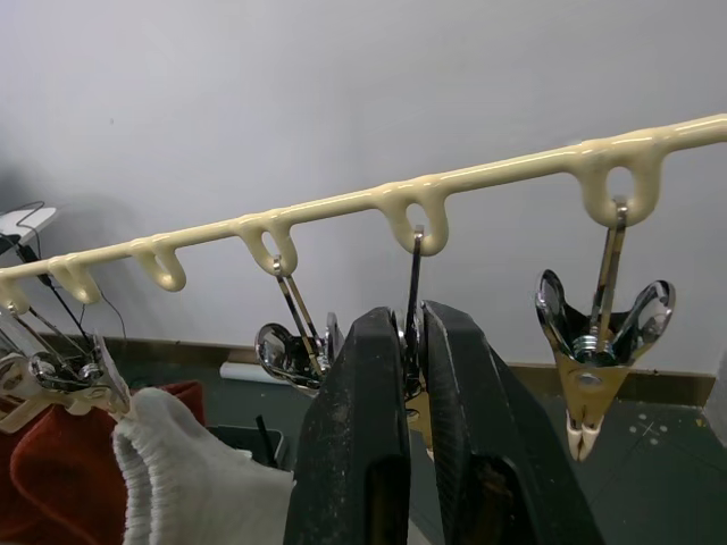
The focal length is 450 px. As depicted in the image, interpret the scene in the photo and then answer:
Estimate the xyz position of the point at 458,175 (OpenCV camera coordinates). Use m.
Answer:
(0.025, -0.025, 0.119)

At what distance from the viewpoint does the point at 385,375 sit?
73 mm

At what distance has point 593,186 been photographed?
0.11 meters

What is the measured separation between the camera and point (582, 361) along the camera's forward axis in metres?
0.13

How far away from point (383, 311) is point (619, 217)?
0.257 ft

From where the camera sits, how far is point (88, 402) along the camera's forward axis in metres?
0.15

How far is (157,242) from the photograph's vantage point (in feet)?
0.49

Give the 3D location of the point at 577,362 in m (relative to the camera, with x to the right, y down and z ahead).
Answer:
(0.062, 0.027, 0.128)

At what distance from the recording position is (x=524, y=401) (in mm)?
69

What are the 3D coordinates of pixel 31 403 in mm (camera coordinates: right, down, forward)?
(-114, 46, 149)

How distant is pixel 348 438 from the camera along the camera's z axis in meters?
0.06

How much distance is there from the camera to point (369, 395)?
69mm

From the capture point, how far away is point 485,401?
0.07m
